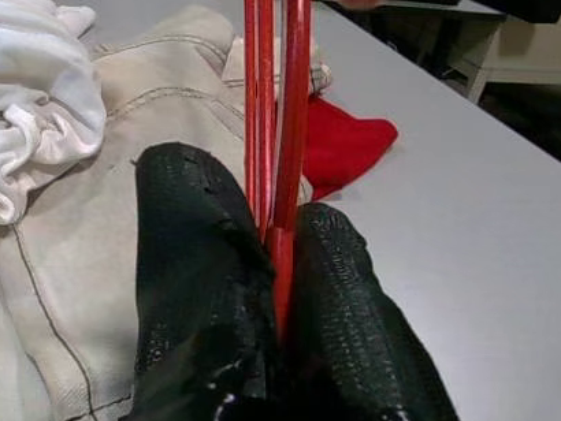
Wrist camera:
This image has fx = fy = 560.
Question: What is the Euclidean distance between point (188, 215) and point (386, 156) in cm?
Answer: 37.3

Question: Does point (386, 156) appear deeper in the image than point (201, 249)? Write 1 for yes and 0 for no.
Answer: 1

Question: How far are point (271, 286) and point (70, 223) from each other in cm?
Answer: 16.4

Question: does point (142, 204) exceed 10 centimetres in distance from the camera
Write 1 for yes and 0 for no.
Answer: 0

